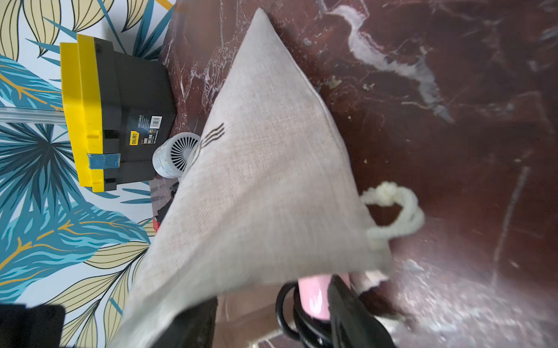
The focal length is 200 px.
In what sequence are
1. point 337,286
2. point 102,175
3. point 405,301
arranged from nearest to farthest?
point 337,286, point 405,301, point 102,175

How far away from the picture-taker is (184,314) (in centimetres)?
7.1

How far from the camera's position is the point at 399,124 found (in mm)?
132

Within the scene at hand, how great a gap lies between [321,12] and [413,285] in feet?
0.654

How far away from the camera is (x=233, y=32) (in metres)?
0.257

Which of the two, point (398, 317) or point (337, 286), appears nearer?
point (337, 286)

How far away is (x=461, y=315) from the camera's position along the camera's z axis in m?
0.119

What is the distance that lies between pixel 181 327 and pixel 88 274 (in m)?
0.833

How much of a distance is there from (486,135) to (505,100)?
16mm

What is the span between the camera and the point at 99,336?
0.605m

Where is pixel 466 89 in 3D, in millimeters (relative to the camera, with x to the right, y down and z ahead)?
(98, -41, 109)

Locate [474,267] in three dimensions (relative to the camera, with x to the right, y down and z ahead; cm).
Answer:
(10.4, 4.6, 11.3)

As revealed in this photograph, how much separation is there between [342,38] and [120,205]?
2.821 feet

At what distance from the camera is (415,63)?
123 millimetres

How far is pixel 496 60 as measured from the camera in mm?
101

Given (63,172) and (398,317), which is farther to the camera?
(63,172)

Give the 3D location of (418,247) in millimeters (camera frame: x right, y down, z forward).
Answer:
(87, 43, 131)

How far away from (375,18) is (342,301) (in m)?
0.159

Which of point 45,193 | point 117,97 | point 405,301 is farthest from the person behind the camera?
point 45,193

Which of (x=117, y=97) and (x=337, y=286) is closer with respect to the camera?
(x=337, y=286)

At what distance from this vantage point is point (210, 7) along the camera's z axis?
0.976 ft

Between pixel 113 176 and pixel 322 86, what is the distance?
603mm

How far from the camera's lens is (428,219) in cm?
12.6
